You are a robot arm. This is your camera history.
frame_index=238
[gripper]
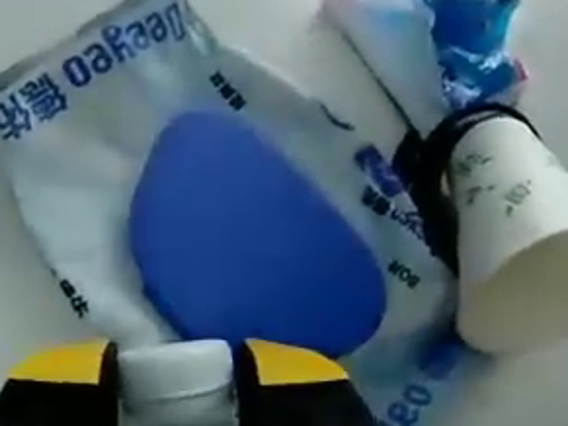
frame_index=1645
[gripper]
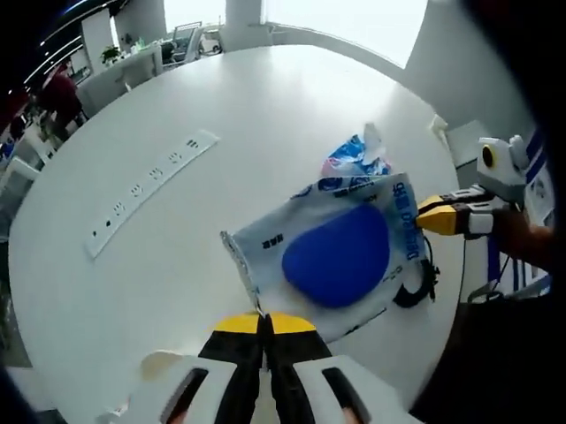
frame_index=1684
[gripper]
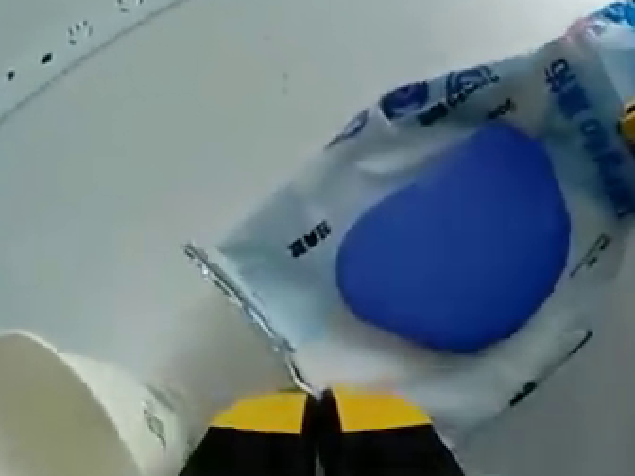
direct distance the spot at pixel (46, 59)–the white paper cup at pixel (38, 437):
11 in
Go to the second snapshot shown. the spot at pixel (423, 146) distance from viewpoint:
15 in
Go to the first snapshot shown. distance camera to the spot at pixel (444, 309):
7 in
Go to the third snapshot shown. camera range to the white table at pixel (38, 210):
8 in
